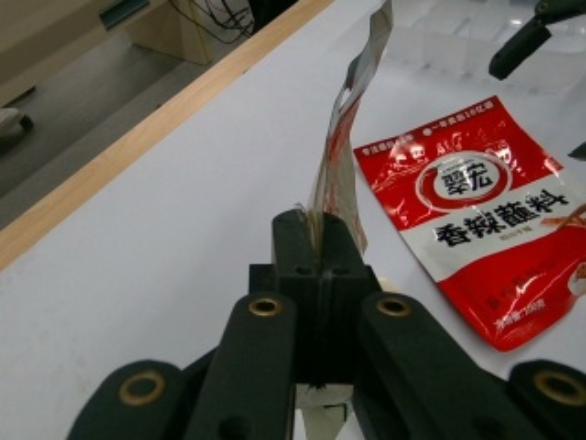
checking depth order, the surface at column 13, row 264 or the surface at column 301, row 88 nearer the camera?
the surface at column 13, row 264
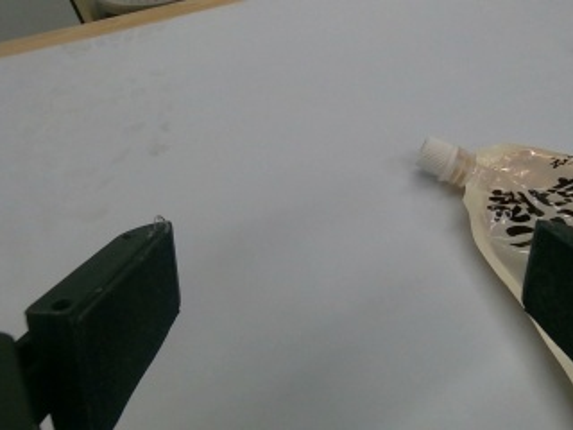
checking depth order, the surface at column 468, row 212 or the surface at column 29, row 72 nearer the camera?
the surface at column 468, row 212
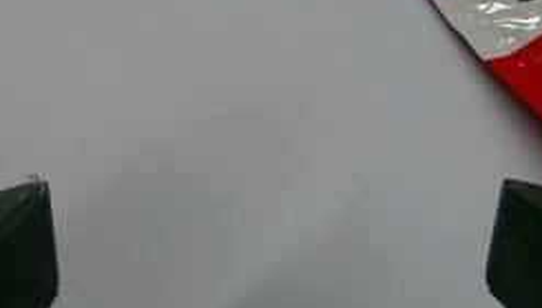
checking depth order, the surface at column 253, row 289 or the surface at column 447, row 52 nearer the camera?
the surface at column 253, row 289
